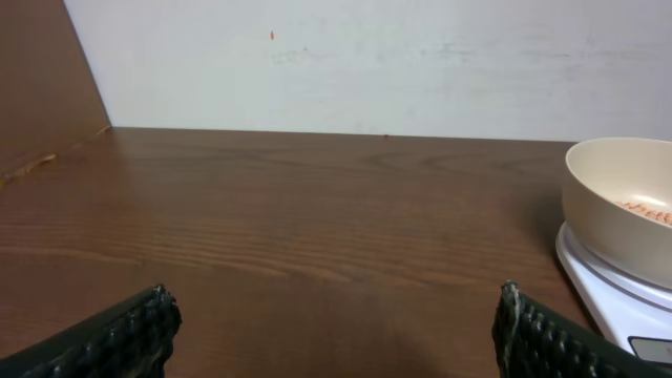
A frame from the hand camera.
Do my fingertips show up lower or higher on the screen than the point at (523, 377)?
Higher
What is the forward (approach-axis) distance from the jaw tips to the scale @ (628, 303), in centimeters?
12.8cm
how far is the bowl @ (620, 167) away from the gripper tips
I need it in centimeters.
38.3cm
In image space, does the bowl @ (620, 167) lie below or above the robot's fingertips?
Above
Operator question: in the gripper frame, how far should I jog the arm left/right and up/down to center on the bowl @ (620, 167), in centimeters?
Right by 28.6cm, then down by 5.8cm
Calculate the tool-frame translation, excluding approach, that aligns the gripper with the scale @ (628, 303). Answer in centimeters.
Right by 22.8cm, then down by 12.4cm
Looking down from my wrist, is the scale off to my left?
No
